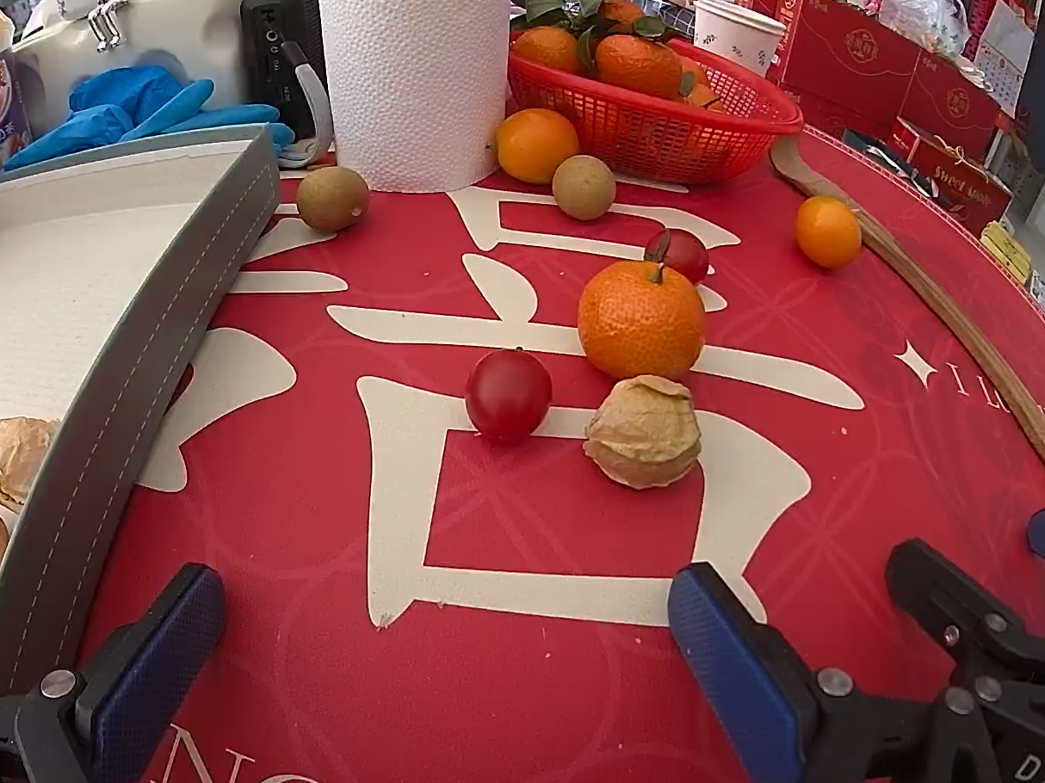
Input: To drag a cursor across this photo from the brown round fruit at x=331, y=195 to the small orange at x=825, y=226, which way would you move the mouse, left or right?
Output: right
Input: If every pixel's x is replaced by the image width minus x, which side of the tomato at x=509, y=393 does the small orange at x=825, y=226 land on, left or right?
Output: left
Input: From the camera's view, does putting your hand on the right side of the brown round fruit at x=331, y=195 and pushing move the brown round fruit at x=331, y=195 toward the tomato at x=509, y=393?
Output: no
Input: If you rotated this photo by 180 degrees, would the brown round fruit at x=331, y=195 be the lower of the two, compared with the tomato at x=509, y=393?
Output: yes
Input: With scissors working down from the picture's top, which of the tomato at x=509, y=393 or the brown round fruit at x=331, y=195 do they reach first?
Output: the brown round fruit
